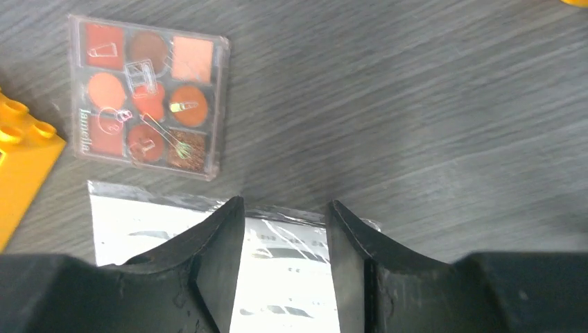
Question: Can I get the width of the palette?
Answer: approximately 0.078 metres

